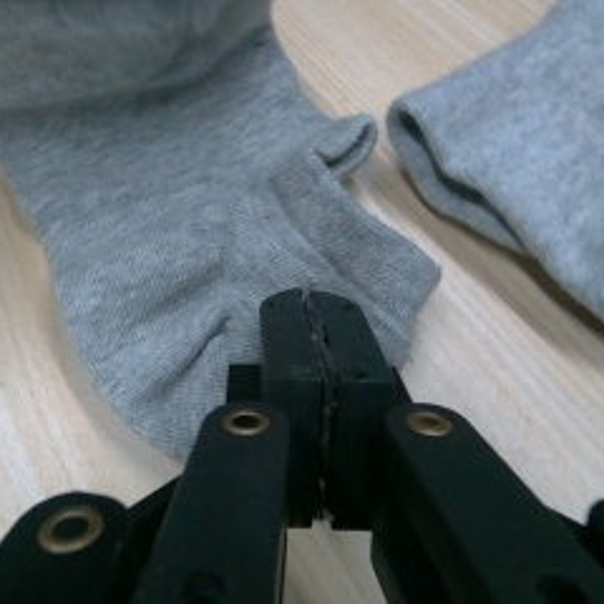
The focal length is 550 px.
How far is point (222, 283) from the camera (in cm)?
10.3
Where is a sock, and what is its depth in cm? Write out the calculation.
Location: (167, 149)
Endpoints: (43, 242), (312, 104)
Size in the image = sqrt((312 - 43)^2 + (242 - 104)^2) = 302 px
Physical size ≈ 7.0 cm
Distance from the camera = focal length * physical size / size in the image = 550 * 7.0 / 302 = 12.7 cm
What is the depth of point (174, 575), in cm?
4.7
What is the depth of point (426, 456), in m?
0.061
